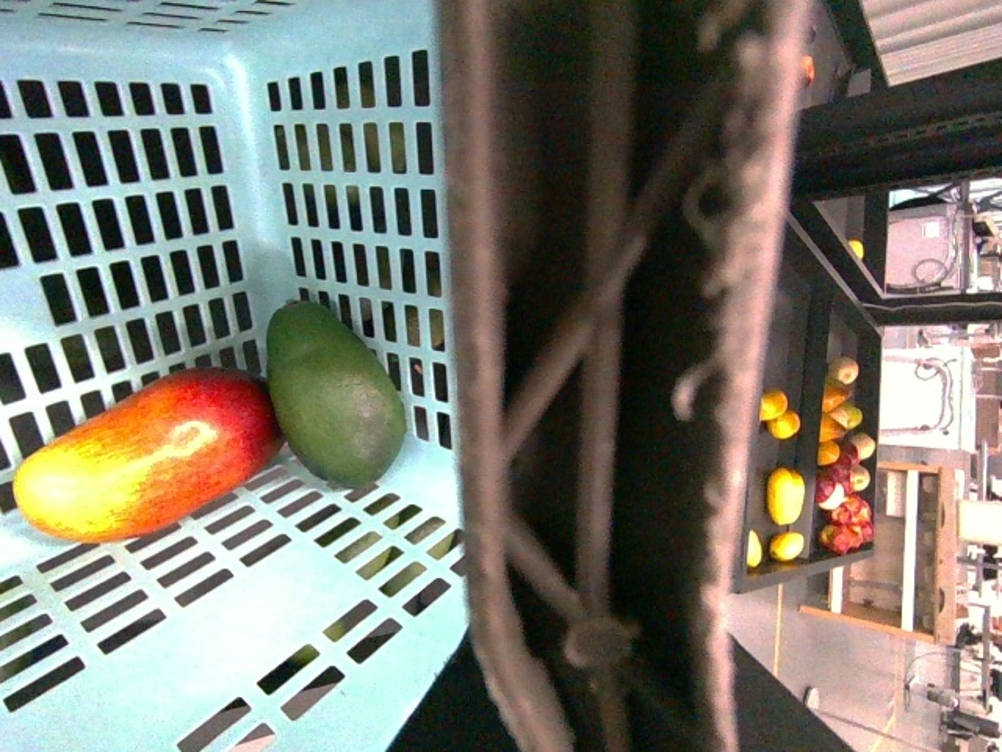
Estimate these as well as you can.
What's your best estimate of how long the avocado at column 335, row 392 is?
9.2 centimetres

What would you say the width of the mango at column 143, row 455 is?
5.5 centimetres

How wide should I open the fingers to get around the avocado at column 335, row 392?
5.4 centimetres

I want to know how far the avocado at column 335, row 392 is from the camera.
27.8 centimetres

